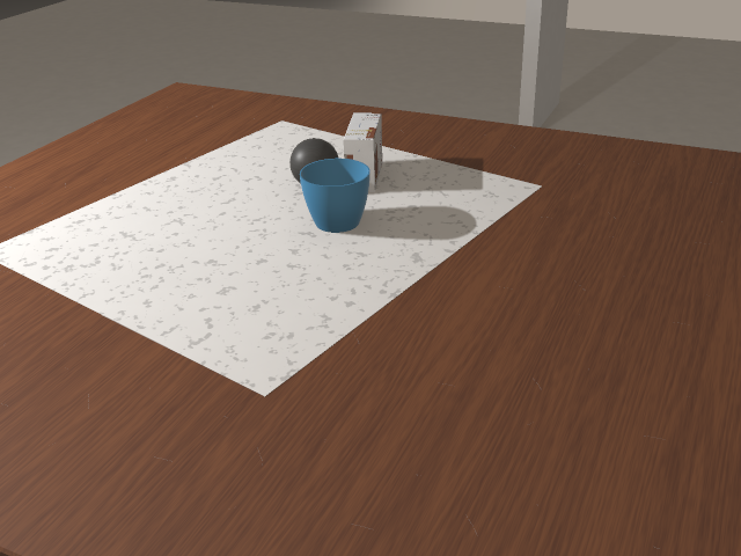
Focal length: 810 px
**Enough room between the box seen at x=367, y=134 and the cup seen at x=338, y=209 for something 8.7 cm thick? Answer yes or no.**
No.

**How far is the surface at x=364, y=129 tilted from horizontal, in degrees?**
0 degrees.

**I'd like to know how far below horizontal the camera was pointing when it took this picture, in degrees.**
31 degrees.

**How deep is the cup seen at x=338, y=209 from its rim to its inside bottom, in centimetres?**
5.5 cm.

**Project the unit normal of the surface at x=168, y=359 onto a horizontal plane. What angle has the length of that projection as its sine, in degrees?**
0 degrees.

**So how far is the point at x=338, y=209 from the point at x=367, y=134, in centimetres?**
12.7 cm.

